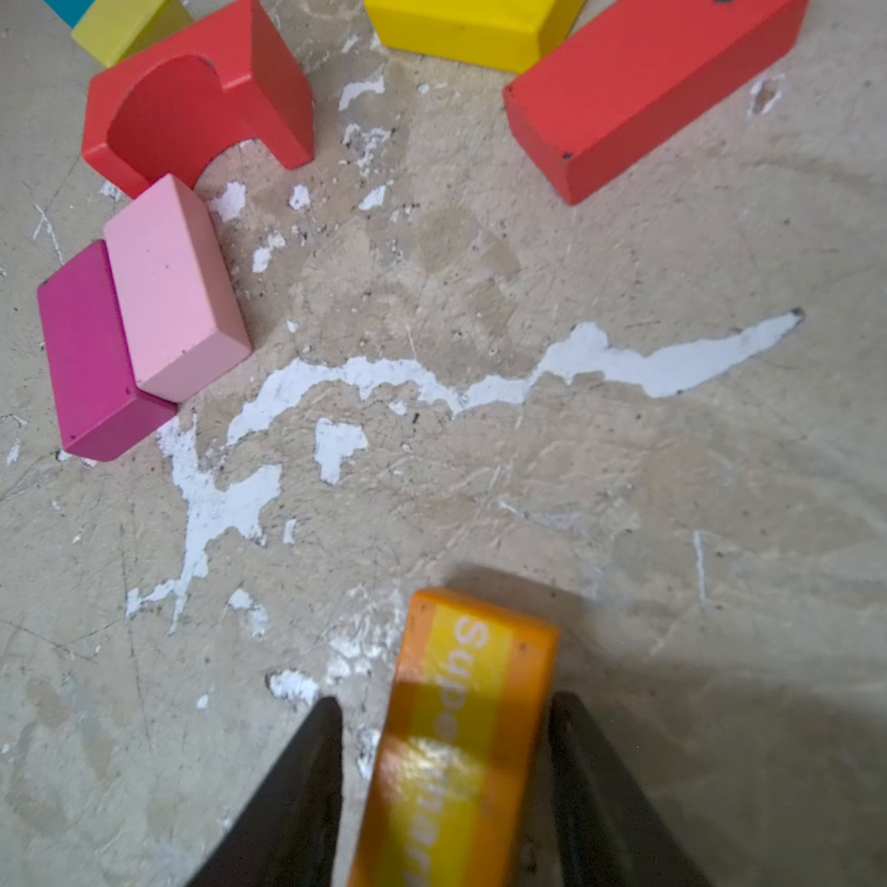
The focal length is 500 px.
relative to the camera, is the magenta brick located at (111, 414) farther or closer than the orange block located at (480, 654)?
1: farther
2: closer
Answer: 1
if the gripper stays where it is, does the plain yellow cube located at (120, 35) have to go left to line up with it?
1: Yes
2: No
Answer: 2
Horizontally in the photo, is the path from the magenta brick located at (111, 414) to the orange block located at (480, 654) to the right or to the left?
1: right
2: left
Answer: 1
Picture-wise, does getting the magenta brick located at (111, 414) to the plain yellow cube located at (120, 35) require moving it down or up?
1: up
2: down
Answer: 1
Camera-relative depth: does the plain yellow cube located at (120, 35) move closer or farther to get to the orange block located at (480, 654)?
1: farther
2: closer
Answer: 2
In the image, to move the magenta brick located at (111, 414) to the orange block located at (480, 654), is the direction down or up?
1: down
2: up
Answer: 1
